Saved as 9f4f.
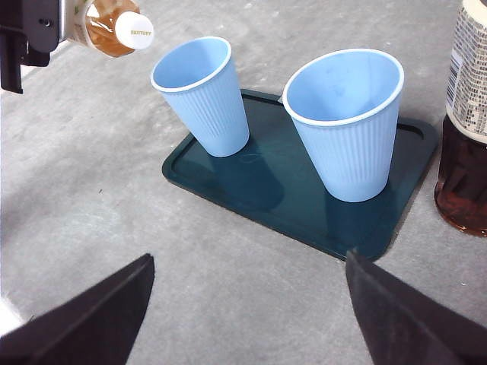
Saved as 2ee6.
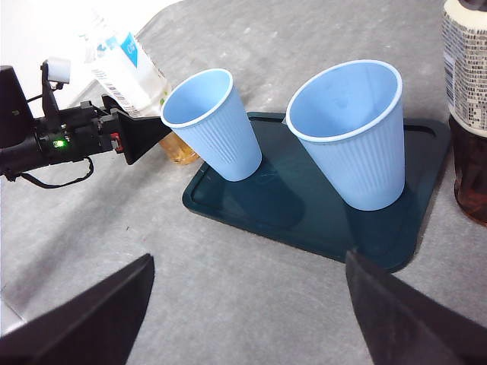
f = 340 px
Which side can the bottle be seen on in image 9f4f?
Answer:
left
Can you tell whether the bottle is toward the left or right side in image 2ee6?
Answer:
right
